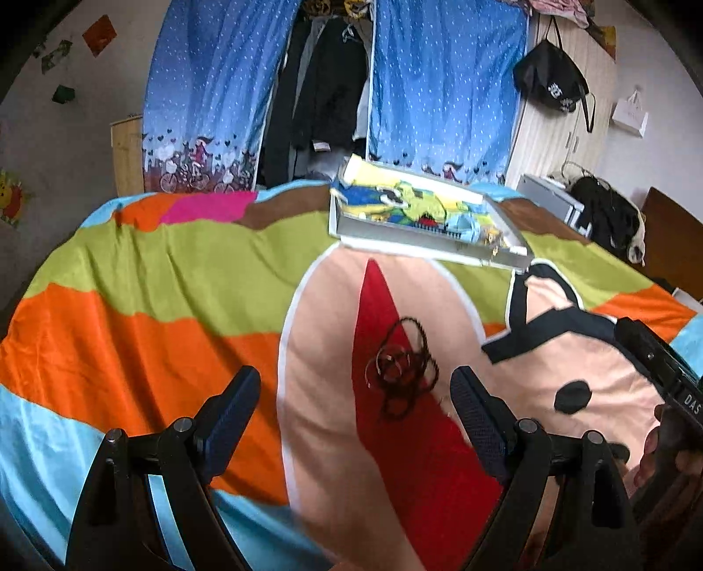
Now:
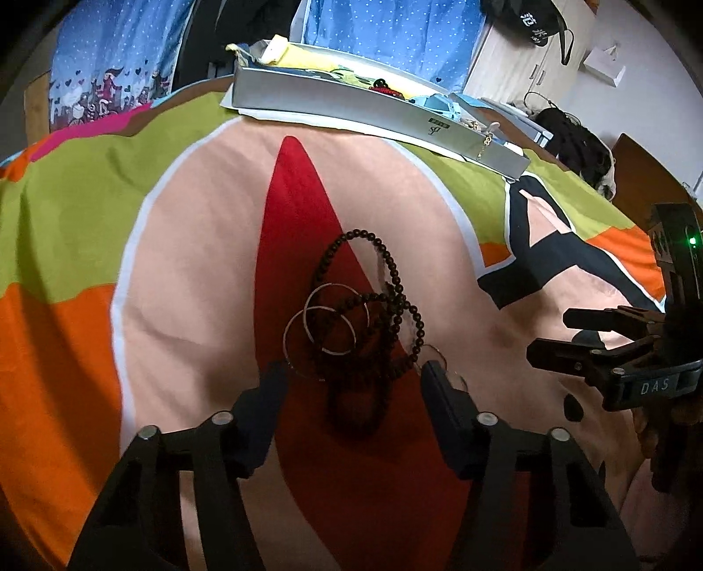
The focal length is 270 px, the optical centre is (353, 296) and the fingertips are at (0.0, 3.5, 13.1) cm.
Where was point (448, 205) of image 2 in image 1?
[463, 302]
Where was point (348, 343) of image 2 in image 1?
[397, 376]
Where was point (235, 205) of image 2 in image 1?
[344, 301]
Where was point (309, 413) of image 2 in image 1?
[373, 406]
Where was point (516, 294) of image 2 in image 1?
[509, 354]
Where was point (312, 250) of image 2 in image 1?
[382, 327]
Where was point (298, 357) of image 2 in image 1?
[372, 379]
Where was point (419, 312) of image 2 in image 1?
[437, 364]
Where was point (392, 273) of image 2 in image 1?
[424, 341]
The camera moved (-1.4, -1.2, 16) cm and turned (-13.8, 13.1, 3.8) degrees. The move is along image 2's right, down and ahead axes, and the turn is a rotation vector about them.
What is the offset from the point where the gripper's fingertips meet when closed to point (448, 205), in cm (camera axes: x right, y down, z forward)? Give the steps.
In image 1: (463, 302)
Lens distortion: small
Without the rotation = (463, 302) rotated by (13.8, -13.1, -3.8) degrees = (396, 232)
Disparity in x = 396 - 448 = -52 px
Pixels from centre = 396 - 353 = 43 px
Depth = (focal length * move right - pixels from centre * move ahead) / disparity = (270 * (-1.4) - 43 * 16) / (-52) = (-378 - 688) / (-52) = -1066 / (-52) = 20.5 cm
Right of the camera ~ 7.9 cm
Down from the camera ~ -7.5 cm
Offset = (right, down, depth) - fingertips = (7.9, -7.5, 20.5) - (0.0, 3.5, 13.1) = (7.9, -11.0, 7.4) cm
If I closed now, would that point be between the fingertips? no
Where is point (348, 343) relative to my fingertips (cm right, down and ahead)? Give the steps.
In image 1: (397, 376)
Lens distortion: too large to triangulate
Depth ~ 16.1 cm
Right of the camera = (x - centre x) * depth / focal length = (348 - 353) * 16.1 / 270 = -0.3 cm
Down from the camera = (y - centre y) * depth / focal length = (343 - 296) * 16.1 / 270 = 2.8 cm
Offset = (right, down, depth) - fingertips = (-0.3, 2.8, 16.1) - (0.0, 3.5, 13.1) = (-0.3, -0.7, 3.0) cm
If I closed now, would that point be between the fingertips? no
